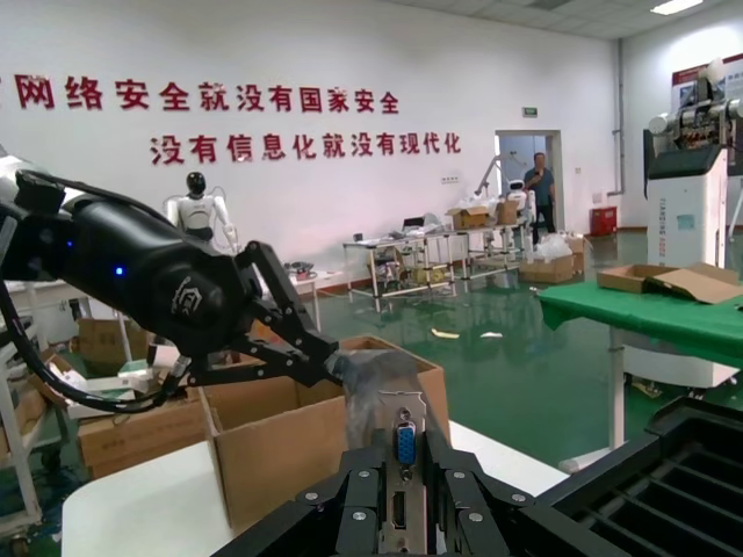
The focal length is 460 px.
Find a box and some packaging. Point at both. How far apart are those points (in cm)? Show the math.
Box: pixel (555, 272), depth ~ 475.5 cm
Packaging: pixel (476, 217), depth ~ 480.4 cm
Gap in the image plane ~ 100.2 cm
Depth gap = 480.4 - 475.5 = 4.9 cm
Total distance = sqrt(gap in the image plane**2 + depth gap**2) = sqrt(100.2**2 + 4.9**2) = 100.3 cm
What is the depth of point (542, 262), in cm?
485.0
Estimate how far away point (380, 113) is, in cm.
579.8
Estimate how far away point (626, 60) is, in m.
7.503
